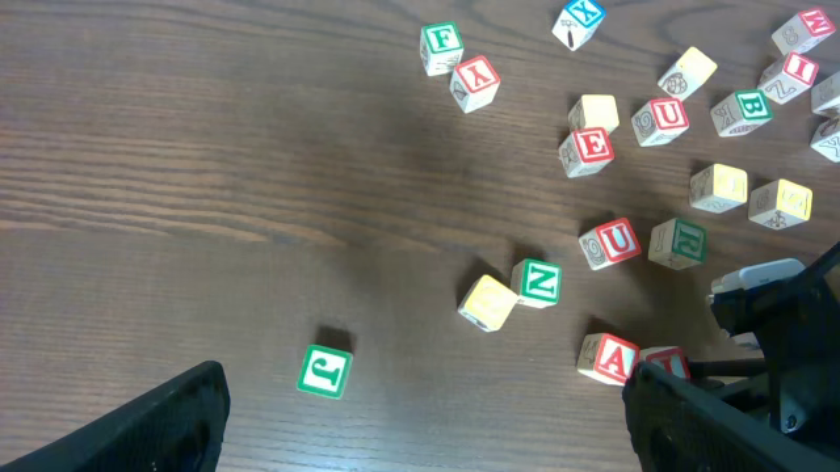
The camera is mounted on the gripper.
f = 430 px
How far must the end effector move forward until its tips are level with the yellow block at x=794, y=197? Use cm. around 26.5cm
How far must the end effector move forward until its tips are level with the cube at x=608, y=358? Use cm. around 16.6cm
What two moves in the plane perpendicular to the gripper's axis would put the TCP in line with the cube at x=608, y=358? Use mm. 134mm to the right and 141mm down
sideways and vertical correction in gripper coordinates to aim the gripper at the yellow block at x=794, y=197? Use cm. 31.4cm to the right and 5.5cm down
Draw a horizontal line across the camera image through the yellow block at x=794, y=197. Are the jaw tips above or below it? below
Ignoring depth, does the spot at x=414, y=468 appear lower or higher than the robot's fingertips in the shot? lower
